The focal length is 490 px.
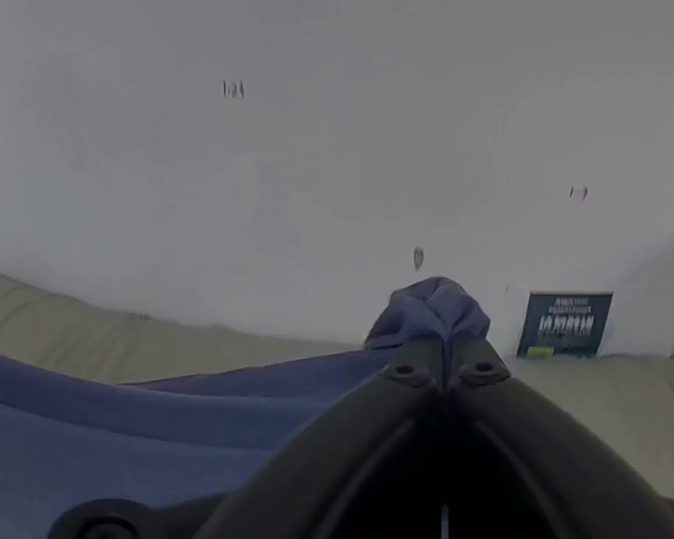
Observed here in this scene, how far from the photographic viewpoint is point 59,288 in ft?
3.62

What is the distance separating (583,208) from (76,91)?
982 mm

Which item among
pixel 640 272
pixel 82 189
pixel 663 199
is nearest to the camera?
pixel 663 199

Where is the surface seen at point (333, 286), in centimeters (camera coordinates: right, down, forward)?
(-0.6, 3.3, 95.7)

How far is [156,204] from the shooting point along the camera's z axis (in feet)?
3.05

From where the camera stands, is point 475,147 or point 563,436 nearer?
point 563,436

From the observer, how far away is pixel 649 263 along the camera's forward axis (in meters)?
0.83

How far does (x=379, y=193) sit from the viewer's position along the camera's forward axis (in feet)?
2.76

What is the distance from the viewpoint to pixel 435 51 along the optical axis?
69.6 cm

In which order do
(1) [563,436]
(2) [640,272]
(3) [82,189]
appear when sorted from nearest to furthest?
(1) [563,436]
(2) [640,272]
(3) [82,189]

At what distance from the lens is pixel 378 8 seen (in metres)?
0.68

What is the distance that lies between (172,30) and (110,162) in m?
0.30

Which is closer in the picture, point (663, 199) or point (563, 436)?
point (563, 436)

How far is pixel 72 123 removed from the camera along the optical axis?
87.7 centimetres

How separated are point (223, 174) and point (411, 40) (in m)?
0.41

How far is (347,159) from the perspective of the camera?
817 millimetres

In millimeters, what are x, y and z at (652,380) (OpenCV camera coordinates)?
(589, 253, 819)

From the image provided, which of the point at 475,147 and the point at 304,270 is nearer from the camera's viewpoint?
the point at 475,147

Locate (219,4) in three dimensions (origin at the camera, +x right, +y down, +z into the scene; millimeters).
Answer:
(-211, -413, 713)

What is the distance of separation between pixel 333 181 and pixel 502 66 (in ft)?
1.14

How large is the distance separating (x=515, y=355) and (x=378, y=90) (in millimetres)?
610

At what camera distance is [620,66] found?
25.56 inches

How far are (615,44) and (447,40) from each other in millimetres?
283
